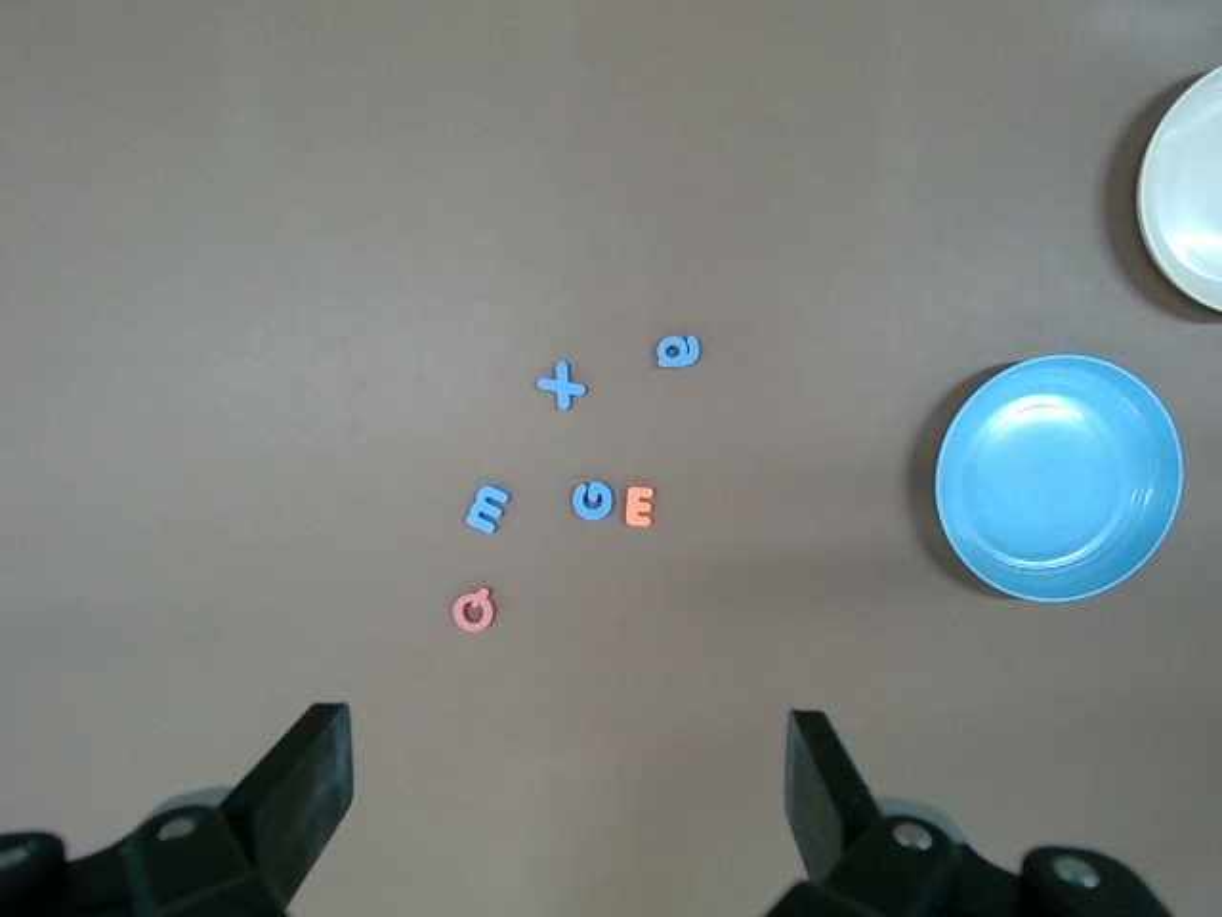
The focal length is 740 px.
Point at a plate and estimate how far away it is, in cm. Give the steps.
Pixel: (1058, 486)
Edge pixels: (936, 477), (1182, 477)
Size in the image = 1182 - 936 = 246 px
True size: about 19.7 cm
Distance = focal length * true size / size in the image = 740 * 19.7 / 246 = 59.3 cm
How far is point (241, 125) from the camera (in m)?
0.589
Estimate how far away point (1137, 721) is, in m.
0.629
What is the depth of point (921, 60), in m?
0.585
